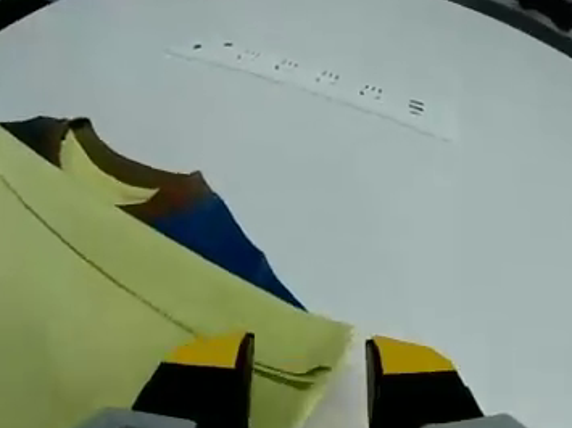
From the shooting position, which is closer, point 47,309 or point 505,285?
point 47,309

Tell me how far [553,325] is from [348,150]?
0.18 meters

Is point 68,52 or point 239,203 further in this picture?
point 68,52

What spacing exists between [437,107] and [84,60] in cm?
37.0

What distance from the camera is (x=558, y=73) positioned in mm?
433

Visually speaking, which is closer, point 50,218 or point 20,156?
point 50,218

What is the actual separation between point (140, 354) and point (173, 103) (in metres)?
0.19

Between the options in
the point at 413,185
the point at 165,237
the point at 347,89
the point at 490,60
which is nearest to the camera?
the point at 165,237

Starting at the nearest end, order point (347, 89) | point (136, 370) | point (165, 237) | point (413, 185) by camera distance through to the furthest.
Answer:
point (136, 370) < point (165, 237) < point (413, 185) < point (347, 89)

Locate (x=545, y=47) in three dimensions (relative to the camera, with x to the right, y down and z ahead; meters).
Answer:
(0.586, -0.363, 0.531)

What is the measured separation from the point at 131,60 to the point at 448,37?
1.445ft

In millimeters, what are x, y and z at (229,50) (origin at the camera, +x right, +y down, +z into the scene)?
(-59, -165, 315)

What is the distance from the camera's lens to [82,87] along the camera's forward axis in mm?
262

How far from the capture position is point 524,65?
1.347 ft

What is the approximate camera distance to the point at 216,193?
18.8cm

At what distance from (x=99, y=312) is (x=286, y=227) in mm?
107

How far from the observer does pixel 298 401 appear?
120 mm

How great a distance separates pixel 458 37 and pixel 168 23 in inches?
16.90

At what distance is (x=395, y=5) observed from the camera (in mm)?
497

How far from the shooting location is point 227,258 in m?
0.16

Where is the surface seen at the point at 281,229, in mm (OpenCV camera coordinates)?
(-3, 8, 184)

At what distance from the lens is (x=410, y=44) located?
37.6 centimetres

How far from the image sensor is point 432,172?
0.22m
